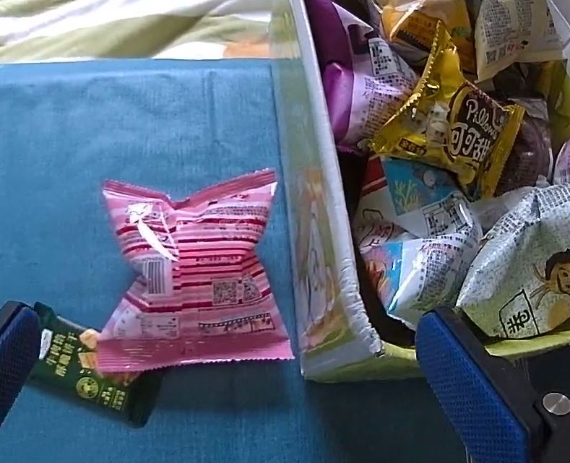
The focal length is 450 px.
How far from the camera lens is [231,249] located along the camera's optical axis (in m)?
0.25

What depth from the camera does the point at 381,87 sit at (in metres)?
0.26

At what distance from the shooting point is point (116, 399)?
0.25 m

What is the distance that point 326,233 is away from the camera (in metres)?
0.20

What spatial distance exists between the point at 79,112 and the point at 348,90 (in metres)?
0.22

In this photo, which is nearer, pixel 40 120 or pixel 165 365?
pixel 165 365

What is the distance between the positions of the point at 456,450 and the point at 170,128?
1.092ft

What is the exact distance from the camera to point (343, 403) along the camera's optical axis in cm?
28.3

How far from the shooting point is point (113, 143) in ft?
1.07

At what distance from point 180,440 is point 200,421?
1.8 cm

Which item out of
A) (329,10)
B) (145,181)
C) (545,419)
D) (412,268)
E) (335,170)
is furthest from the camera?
(145,181)

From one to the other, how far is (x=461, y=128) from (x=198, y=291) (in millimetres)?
175

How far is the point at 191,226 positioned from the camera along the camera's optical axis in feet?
0.83

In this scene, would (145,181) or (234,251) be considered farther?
(145,181)

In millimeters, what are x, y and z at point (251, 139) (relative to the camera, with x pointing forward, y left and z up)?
(350, 27, 73)

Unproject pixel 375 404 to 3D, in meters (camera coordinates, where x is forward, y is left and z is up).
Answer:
(0.285, -0.064, -0.119)

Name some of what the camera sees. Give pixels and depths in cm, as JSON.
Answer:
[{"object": "small dark green packet", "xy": [94, 375], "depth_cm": 25.6}, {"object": "pink striped snack bag", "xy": [195, 274], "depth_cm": 24.2}, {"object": "blue-clothed table", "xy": [87, 144], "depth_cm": 32.3}, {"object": "cardboard box", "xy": [313, 144], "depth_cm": 22.2}]

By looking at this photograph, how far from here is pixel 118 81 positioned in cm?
35.1
